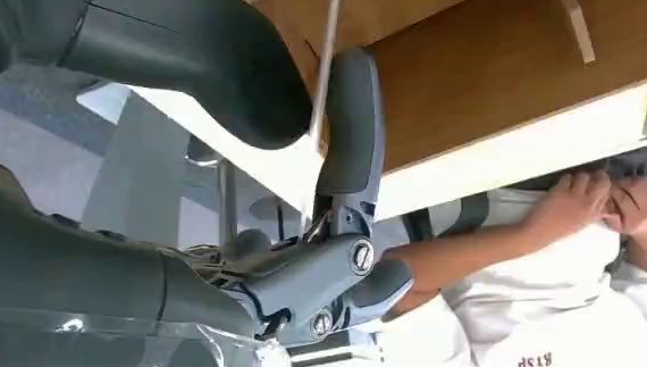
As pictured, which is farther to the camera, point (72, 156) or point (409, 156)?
point (72, 156)

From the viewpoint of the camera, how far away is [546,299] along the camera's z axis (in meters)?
0.892

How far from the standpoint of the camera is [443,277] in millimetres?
848

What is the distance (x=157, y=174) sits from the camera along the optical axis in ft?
4.518

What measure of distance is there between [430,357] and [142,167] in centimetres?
88.7

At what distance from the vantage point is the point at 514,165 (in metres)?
0.534

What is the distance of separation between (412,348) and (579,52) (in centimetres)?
76.5

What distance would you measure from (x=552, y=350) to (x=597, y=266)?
0.572 feet

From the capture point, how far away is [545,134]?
18.91 inches

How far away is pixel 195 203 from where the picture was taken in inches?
91.88

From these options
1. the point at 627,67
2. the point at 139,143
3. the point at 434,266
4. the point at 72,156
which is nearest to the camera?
the point at 627,67

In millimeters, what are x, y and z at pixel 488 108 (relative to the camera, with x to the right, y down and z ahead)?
(65, -30, 193)

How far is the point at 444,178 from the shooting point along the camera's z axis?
0.542 meters

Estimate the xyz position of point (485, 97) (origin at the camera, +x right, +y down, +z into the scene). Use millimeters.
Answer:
(64, -35, 196)

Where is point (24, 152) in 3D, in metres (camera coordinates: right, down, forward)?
(-1.079, -0.111, 1.729)

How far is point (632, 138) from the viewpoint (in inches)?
20.16

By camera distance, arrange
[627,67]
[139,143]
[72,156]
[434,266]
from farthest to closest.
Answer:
[72,156]
[139,143]
[434,266]
[627,67]

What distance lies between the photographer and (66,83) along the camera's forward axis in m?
1.471

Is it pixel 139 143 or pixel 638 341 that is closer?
pixel 638 341

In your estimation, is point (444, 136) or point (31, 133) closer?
point (444, 136)

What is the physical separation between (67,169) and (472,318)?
5.288ft

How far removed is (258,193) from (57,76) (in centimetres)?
106.6

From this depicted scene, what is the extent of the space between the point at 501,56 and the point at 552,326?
819mm
